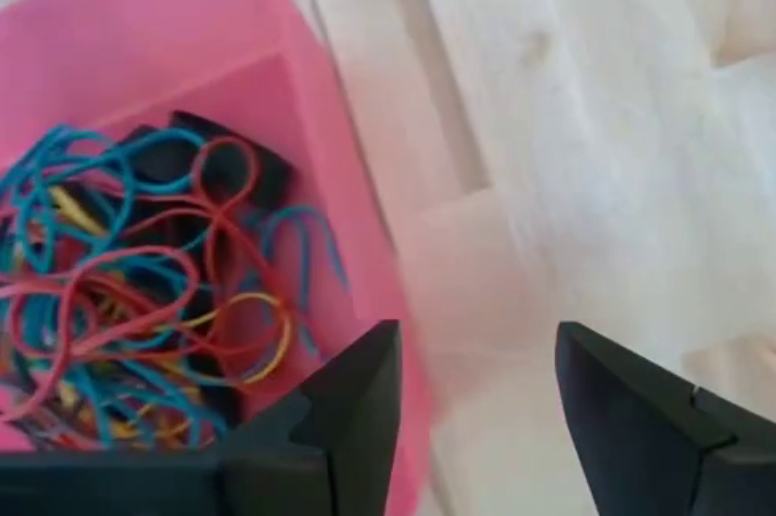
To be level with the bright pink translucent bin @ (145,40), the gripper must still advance thirteen centimetres.
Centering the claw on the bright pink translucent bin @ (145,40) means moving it thirteen centimetres to the left and seven centimetres up.
